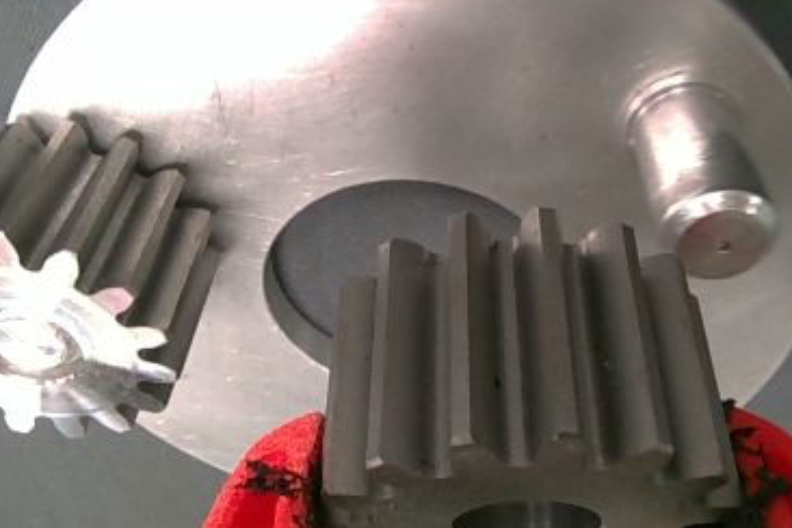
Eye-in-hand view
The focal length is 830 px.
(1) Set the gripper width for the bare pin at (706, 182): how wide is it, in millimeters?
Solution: About 14 millimeters.
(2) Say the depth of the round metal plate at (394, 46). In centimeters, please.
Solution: 11.4 centimeters, roughly.
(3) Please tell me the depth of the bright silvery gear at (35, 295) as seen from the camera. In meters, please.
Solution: It's roughly 0.106 meters from the lens.
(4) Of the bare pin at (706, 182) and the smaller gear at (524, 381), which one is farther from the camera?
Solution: The bare pin is further.
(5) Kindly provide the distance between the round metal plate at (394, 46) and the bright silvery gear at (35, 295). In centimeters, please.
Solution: It's about 5.7 centimeters.
